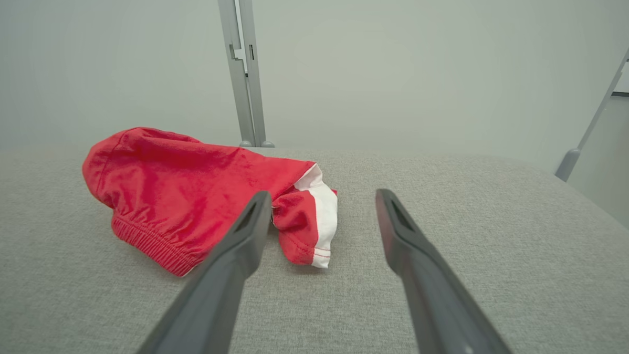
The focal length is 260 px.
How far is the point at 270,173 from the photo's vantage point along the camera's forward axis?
26.0 cm

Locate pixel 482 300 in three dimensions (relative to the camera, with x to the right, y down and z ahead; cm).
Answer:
(13.5, 9.9, 20.5)

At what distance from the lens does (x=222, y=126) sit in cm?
76.6

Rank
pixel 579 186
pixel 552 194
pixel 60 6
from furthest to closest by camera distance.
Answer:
pixel 579 186 > pixel 60 6 > pixel 552 194

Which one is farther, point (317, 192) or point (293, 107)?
point (293, 107)

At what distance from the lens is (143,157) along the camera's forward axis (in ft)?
0.775

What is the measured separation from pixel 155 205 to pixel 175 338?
200 mm

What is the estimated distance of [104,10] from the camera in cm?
61.4

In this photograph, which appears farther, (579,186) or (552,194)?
(579,186)

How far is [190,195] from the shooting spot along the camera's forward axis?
9.41 inches

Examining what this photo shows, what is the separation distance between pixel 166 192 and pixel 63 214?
0.524ft

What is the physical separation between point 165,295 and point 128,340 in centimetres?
3.6

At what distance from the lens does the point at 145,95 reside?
724 mm

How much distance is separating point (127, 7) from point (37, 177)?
0.493 metres

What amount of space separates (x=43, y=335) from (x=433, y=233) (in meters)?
0.338

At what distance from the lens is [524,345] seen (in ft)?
0.579

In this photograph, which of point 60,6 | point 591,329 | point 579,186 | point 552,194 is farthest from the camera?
point 579,186

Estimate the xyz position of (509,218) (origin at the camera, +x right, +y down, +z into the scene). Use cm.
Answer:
(22.1, 4.7, 29.1)

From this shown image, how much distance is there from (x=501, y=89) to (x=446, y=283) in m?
0.820

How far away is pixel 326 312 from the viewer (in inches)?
7.66

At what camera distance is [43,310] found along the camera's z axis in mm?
190

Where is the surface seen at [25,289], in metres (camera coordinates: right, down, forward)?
(-0.245, 0.096, 0.204)

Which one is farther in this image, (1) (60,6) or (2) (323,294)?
(1) (60,6)
